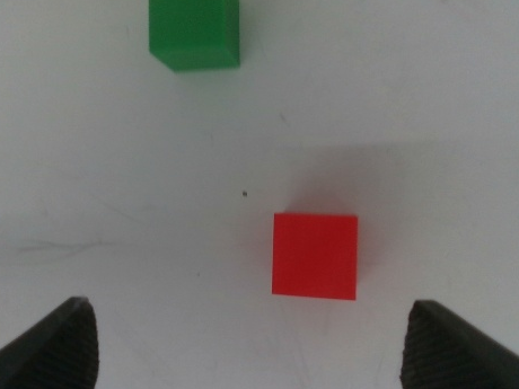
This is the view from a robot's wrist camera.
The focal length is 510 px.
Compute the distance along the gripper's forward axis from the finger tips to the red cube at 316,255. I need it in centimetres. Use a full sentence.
Along where the gripper points, the separation between its tips and the red cube at 316,255 is 17.0 cm.
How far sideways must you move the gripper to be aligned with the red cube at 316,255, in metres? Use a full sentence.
The TCP must translate sideways to align with the red cube at 316,255, by 0.048 m right.
